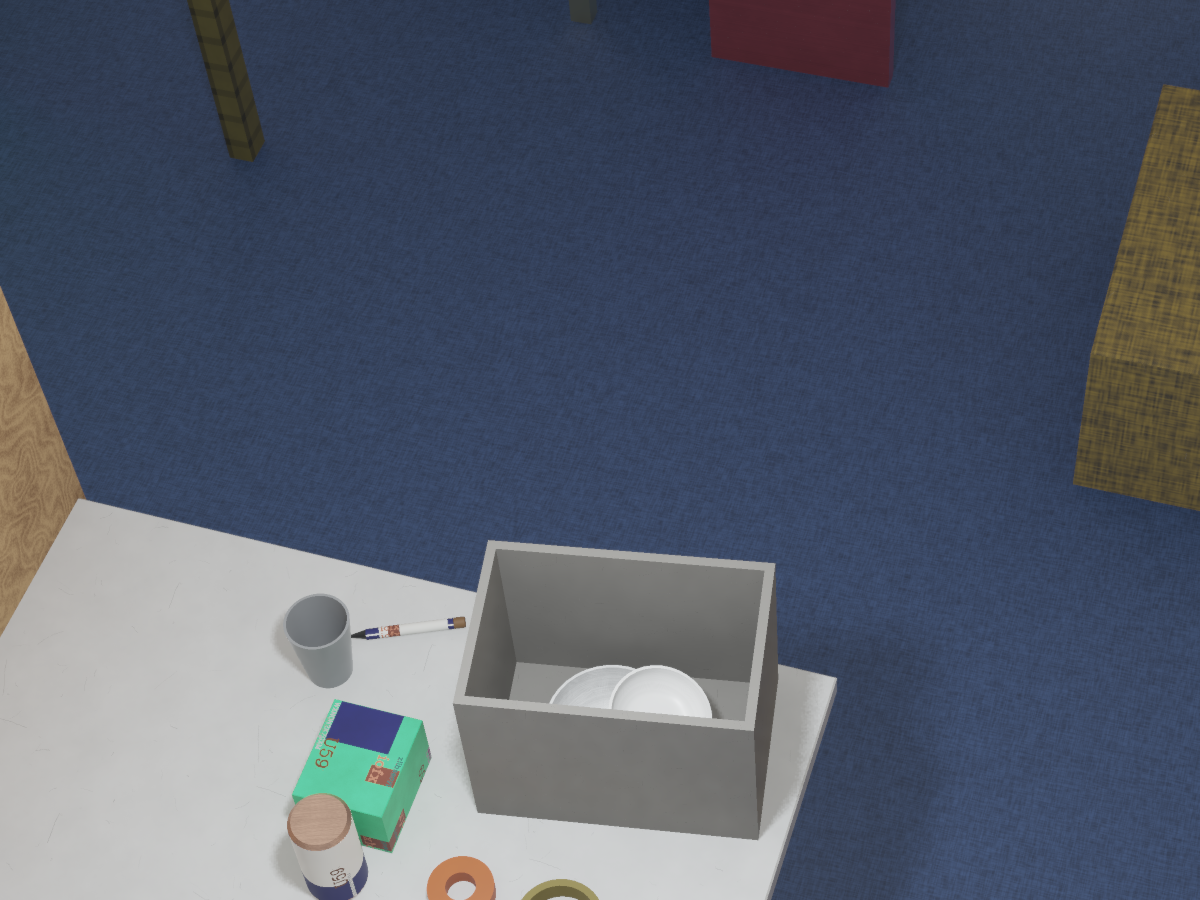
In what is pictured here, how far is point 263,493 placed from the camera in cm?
364.0

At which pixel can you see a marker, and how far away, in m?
(411,628), 2.702 m

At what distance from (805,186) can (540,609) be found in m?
1.545

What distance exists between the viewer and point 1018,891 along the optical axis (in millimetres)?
3147

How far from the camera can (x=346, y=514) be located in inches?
141.91

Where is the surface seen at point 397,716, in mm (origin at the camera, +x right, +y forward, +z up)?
(-214, 2555, -282)

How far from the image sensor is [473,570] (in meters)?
3.525

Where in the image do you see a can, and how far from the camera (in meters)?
[327,847], 2.418 meters

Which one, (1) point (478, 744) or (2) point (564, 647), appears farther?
(2) point (564, 647)

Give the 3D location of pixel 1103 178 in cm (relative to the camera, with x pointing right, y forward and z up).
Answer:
(81.6, 391.1, 44.0)

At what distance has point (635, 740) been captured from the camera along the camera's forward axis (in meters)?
2.396

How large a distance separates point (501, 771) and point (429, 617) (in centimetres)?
29.1

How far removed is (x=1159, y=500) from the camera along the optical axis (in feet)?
11.490

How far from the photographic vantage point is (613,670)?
2.605 metres

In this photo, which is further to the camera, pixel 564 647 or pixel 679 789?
pixel 564 647

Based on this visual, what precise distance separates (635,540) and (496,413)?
32.8cm

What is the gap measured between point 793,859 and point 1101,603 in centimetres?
59.7

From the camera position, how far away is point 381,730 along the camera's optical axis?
254.5 cm

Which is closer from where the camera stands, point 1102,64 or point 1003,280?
point 1003,280
